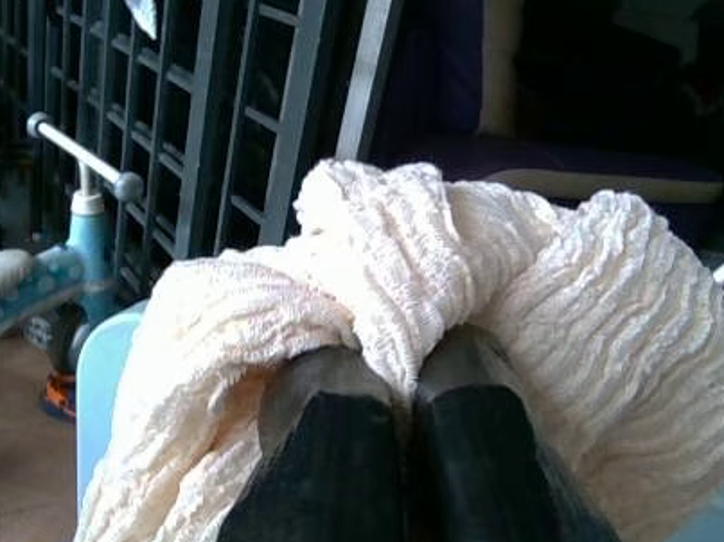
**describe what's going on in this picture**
a dark two-fingered gripper is at a bunched-up cream cloth draped over a light blue surface, with a kid's ride-on toy, a dark metal grille and a purple and beige seat behind it.

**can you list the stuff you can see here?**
there's a crumpled cream cloth, two dark gripper fingers, a light blue surface under the cloth, a blue ride-on toy, a dark metal grille and a purple and beige seat.

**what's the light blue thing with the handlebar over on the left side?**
it looks like a small kid's ride-on toy, maybe a tricycle or scooter.

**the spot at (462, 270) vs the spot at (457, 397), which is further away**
the spot at (462, 270)

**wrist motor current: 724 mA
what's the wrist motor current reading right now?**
the wrist motor current is 724 mA.

